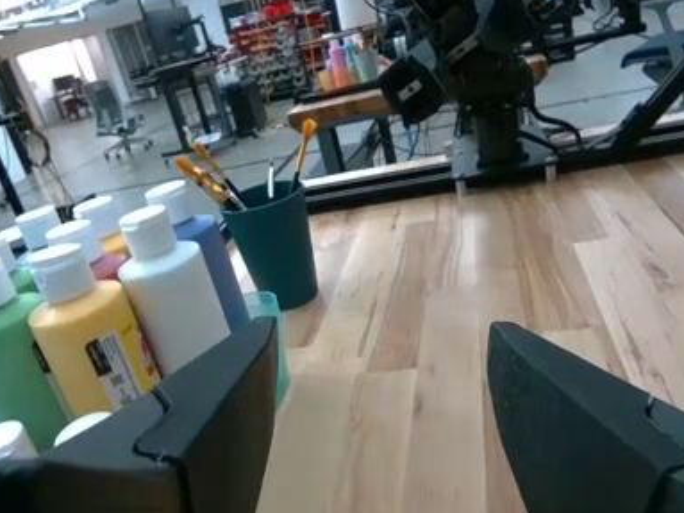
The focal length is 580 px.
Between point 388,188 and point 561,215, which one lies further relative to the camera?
point 388,188

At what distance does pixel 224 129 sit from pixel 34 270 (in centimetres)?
414.8

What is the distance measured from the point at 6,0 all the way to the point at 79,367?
15.320ft

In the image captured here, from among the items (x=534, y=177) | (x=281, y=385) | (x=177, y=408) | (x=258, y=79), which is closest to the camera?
(x=177, y=408)

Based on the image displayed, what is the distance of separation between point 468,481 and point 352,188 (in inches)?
18.61

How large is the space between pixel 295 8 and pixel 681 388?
4.459m

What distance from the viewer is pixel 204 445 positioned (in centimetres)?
6.4

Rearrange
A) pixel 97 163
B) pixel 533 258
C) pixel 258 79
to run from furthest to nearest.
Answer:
pixel 258 79, pixel 97 163, pixel 533 258

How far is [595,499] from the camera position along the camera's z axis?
71 mm

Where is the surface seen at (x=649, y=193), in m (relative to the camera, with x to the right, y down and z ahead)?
(0.274, -0.056, 0.515)

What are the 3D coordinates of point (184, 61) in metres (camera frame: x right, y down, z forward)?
(-1.175, -1.455, 4.293)

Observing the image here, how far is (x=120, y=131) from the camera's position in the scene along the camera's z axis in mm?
4227

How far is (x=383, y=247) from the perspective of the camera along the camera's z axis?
21.57 inches

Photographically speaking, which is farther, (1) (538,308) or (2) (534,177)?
(2) (534,177)

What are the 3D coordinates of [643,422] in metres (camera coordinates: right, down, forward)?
(0.035, 0.019, 0.067)

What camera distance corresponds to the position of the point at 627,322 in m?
0.361

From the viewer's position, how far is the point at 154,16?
4.230 m

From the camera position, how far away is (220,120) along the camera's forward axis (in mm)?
4231

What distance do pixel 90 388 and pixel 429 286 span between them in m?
0.267

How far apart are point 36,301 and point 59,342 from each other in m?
0.036

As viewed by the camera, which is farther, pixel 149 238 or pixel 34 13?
pixel 34 13

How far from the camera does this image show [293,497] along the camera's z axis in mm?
298

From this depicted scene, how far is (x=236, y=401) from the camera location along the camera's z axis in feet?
0.247
